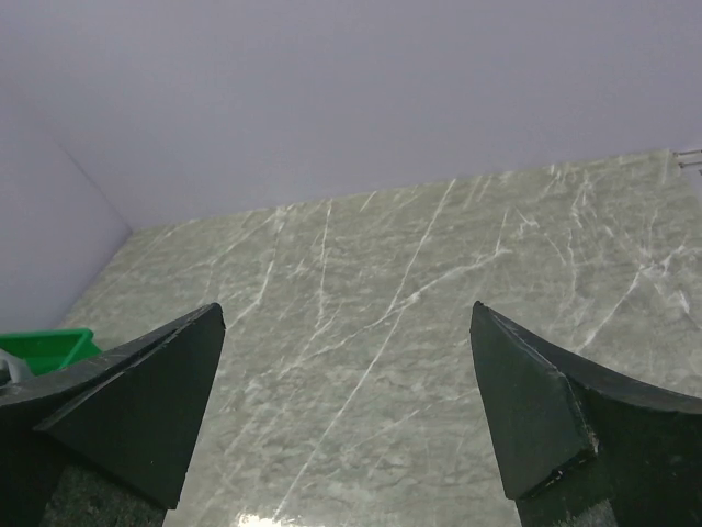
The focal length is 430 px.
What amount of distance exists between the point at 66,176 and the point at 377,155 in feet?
2.259

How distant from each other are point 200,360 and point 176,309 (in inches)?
27.45

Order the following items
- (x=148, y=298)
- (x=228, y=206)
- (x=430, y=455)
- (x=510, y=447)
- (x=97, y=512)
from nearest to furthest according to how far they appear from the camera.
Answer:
1. (x=97, y=512)
2. (x=510, y=447)
3. (x=430, y=455)
4. (x=148, y=298)
5. (x=228, y=206)

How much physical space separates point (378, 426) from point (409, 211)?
15.01 inches

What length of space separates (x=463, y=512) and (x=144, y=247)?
2.814ft

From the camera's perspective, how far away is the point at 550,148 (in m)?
0.694

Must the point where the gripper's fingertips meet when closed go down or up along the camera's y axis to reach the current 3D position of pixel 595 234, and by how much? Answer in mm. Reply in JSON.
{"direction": "up", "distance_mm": 55}

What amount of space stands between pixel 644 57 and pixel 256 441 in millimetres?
710

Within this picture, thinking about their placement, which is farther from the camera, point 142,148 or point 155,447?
point 142,148

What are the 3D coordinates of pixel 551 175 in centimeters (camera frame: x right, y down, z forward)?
(30.9, -14.0, 69.2)

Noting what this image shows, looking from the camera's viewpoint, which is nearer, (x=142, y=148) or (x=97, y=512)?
(x=97, y=512)

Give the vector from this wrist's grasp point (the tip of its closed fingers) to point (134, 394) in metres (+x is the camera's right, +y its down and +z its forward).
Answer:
(-0.043, 0.010, -0.057)

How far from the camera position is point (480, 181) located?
0.738 meters

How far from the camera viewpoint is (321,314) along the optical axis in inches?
25.09

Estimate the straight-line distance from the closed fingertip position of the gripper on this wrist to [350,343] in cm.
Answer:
44.2

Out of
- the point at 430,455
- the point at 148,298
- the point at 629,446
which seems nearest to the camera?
the point at 629,446

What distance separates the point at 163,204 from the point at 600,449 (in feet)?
3.422

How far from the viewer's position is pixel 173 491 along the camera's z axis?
0.111 meters

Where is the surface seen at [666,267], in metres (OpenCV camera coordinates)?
(0.364, 0.007, 0.507)

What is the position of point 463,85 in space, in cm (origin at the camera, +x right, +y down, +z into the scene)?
(15.6, -26.7, 64.8)

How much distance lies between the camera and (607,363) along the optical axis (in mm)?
449

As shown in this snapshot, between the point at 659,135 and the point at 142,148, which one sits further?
the point at 142,148

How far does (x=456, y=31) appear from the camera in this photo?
1.954 feet

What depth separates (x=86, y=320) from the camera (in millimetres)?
836

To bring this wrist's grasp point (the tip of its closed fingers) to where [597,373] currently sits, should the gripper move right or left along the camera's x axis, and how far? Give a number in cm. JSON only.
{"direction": "right", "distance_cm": 5.3}

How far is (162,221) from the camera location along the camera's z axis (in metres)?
1.020

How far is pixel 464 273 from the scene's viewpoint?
603 mm
